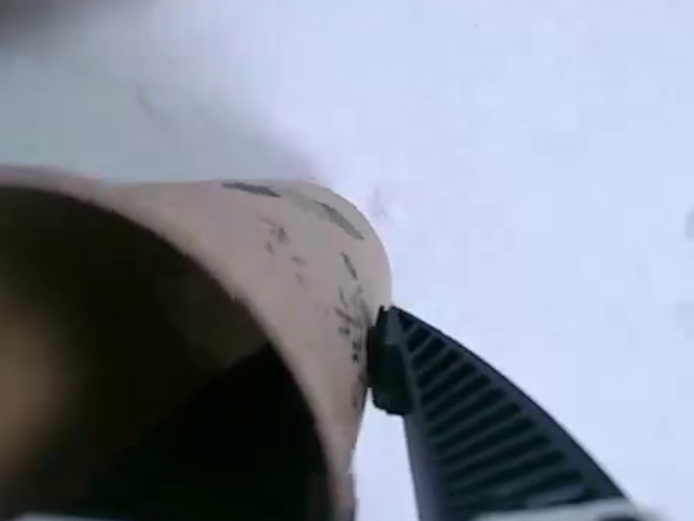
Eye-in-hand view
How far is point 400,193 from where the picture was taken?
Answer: approximately 180 mm
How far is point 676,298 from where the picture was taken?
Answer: approximately 201 mm
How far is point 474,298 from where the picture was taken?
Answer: approximately 190 mm
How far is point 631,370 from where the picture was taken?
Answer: approximately 204 mm
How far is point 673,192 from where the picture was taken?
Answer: approximately 192 mm
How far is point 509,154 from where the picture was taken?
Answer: approximately 181 mm
